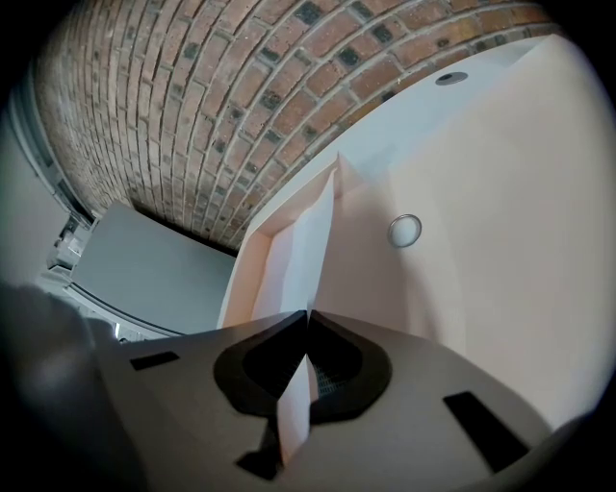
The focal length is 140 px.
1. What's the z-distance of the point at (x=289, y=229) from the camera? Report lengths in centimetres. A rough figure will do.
24 centimetres
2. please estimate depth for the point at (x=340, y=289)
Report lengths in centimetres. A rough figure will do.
13 centimetres
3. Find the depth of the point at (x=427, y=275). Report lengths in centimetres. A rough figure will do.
8 centimetres
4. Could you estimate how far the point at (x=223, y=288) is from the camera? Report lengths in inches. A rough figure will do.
29 inches
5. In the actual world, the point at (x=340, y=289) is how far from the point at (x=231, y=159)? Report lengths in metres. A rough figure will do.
0.46 metres
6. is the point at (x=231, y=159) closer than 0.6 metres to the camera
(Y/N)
Y
